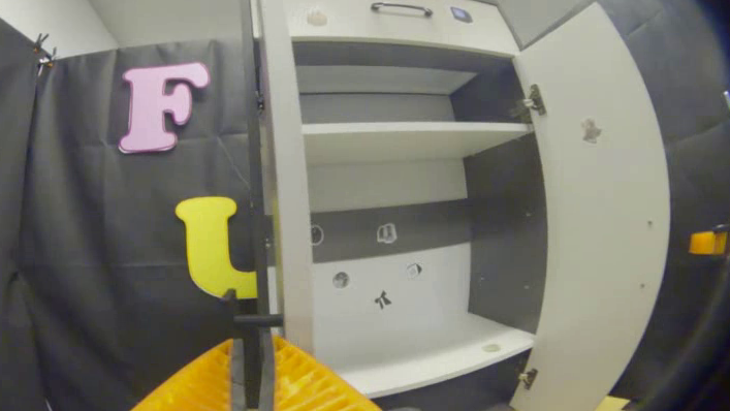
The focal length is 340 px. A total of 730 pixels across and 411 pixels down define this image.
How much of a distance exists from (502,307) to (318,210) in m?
0.52

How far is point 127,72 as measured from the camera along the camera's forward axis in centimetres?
72.8

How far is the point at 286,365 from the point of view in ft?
0.36

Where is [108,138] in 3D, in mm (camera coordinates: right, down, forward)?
(-698, -208, 693)

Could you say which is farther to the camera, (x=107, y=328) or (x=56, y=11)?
(x=56, y=11)

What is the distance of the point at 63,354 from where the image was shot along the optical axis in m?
0.53

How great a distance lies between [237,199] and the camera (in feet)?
2.67

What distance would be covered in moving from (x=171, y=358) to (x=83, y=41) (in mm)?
1886

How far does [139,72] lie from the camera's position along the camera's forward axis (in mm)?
746

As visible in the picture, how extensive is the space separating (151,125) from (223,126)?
0.21 m

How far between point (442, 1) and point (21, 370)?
1355mm

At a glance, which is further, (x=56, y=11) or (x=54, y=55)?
(x=56, y=11)

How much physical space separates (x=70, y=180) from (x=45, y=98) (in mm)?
351

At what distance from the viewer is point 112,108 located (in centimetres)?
70.4

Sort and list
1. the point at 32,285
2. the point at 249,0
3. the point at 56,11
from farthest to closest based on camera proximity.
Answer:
the point at 56,11
the point at 32,285
the point at 249,0

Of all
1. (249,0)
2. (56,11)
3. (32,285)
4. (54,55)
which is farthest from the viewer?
(56,11)

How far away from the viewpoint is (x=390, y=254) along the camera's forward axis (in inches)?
29.08

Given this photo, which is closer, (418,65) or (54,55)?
(418,65)

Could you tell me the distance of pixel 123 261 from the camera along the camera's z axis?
2.208ft

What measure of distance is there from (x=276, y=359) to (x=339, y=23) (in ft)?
1.62

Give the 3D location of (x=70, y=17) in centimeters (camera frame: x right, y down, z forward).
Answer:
(-145.5, -116.8, 93.6)

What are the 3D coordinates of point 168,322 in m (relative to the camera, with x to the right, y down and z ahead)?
(-0.482, 0.371, 0.707)

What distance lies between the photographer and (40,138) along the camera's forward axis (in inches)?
22.77
